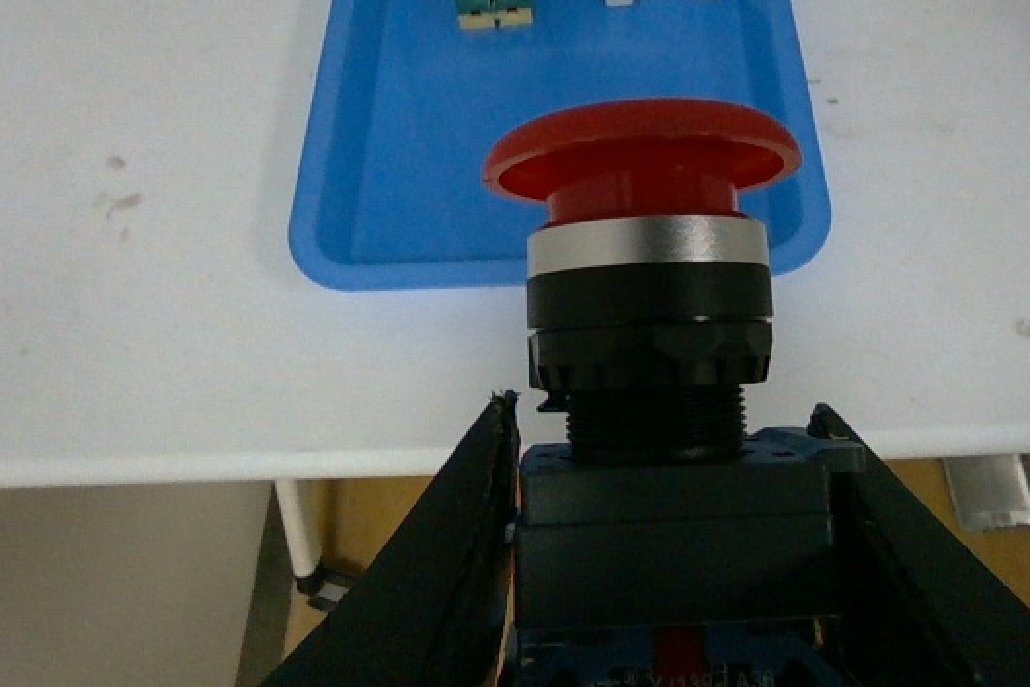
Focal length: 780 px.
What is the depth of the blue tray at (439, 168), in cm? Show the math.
True size ≈ 26.1 cm
Edges: (321, 66), (796, 46)
Size in the image = sqrt((796 - 321)^2 + (66 - 46)^2) = 475 px
Depth = focal length * true size / size in the image = 780 * 26.1 / 475 = 42.9 cm
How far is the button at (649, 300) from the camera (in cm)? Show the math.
True size ≈ 3.7 cm
Edges: (639, 99), (657, 462)
Size in the image = sqrt((657 - 639)^2 + (462 - 99)^2) = 363 px
Depth = focal length * true size / size in the image = 780 * 3.7 / 363 = 8.0 cm
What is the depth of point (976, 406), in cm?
35.2
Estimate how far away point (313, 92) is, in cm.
42.2
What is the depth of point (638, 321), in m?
0.08
